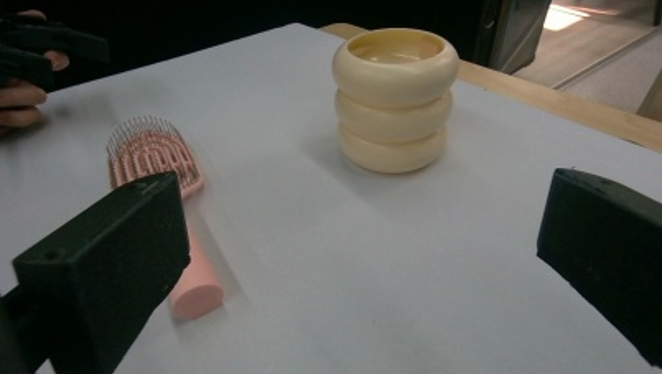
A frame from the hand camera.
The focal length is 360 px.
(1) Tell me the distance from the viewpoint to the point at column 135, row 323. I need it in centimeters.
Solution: 7 cm
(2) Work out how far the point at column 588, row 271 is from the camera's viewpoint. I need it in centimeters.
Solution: 8 cm
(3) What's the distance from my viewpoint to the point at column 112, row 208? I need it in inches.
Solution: 3 in
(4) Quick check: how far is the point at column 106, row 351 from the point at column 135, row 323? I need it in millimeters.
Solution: 8 mm
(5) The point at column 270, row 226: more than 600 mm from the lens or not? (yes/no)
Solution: no
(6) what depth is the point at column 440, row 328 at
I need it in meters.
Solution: 0.21 m
